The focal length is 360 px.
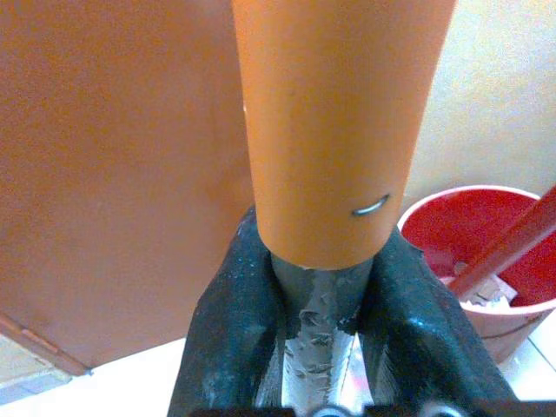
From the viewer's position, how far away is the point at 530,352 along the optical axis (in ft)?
2.450

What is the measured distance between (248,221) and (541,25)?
2.200ft

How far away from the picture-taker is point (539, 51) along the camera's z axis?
1.857ft

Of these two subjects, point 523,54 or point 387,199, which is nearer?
point 387,199

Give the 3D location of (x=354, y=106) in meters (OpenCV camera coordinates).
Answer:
(0.012, -0.016, 0.057)

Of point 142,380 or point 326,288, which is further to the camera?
point 142,380

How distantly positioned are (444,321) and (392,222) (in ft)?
0.062

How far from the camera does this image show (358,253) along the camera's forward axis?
0.205 feet

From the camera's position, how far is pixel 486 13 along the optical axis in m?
0.508

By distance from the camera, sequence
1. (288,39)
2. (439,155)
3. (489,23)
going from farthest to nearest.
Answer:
(439,155)
(489,23)
(288,39)

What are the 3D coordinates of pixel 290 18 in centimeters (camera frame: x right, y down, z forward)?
(0.1, -2.8, 5.2)

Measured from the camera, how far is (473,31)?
0.522 metres

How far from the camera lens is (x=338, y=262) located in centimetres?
6.3

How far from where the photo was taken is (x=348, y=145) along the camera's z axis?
60 millimetres

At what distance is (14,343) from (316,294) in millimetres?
916

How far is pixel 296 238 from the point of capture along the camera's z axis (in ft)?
0.200

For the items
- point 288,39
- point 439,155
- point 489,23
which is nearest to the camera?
point 288,39

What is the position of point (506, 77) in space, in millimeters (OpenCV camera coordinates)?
(375, -217, 587)

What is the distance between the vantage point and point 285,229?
6.1 cm

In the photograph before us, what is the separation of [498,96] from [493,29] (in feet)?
0.413

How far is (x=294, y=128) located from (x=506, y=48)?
25.42 inches

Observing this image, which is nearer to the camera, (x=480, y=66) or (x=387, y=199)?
(x=387, y=199)
